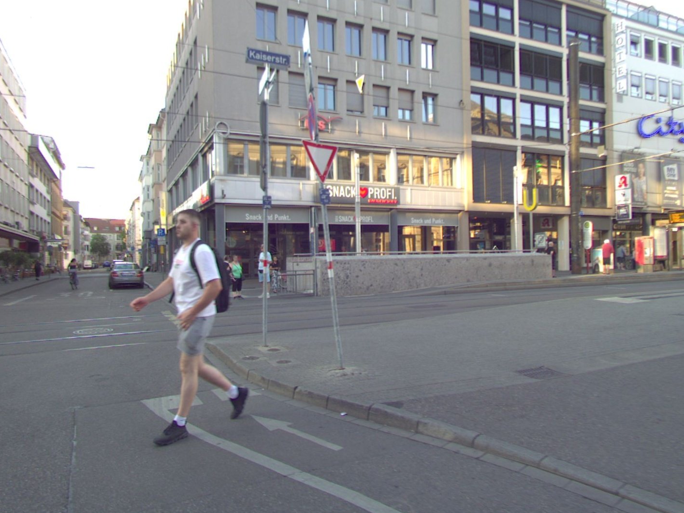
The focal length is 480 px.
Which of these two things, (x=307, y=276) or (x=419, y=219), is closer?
(x=307, y=276)

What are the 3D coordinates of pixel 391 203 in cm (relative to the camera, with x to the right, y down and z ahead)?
(276, -290, 2702)

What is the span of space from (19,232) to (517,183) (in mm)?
37805

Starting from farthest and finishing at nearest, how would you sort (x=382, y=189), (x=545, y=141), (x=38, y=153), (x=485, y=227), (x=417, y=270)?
(x=38, y=153)
(x=485, y=227)
(x=545, y=141)
(x=382, y=189)
(x=417, y=270)

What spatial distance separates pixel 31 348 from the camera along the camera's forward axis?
8508mm

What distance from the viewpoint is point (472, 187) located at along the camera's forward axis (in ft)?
97.6

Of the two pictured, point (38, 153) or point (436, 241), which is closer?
point (436, 241)

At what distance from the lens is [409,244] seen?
3455 cm

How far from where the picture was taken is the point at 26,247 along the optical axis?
46.1 metres

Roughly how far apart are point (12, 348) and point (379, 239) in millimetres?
26495

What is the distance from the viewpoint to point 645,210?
3712 centimetres

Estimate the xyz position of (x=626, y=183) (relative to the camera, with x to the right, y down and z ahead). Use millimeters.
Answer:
(20169, -5020, 34527)

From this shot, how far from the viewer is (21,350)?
8.30 meters

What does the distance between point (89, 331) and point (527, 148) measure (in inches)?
1149

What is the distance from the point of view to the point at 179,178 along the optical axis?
3546cm

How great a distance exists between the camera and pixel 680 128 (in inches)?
1537

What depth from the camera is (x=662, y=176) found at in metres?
37.5

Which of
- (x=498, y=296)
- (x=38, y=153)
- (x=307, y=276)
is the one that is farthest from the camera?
(x=38, y=153)

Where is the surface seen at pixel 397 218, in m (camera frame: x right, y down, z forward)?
(3.22, -2.15, 28.02)

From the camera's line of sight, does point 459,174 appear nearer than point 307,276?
No

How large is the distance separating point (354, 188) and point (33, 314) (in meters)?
16.3

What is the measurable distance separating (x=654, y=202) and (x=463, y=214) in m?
18.5

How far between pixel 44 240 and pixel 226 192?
38.1m
